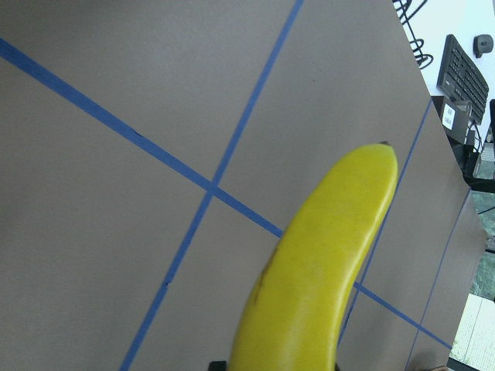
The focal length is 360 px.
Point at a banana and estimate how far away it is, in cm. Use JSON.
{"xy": [291, 320], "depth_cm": 11.4}
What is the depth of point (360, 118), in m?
0.541
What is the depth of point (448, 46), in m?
0.968
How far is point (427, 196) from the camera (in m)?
0.782
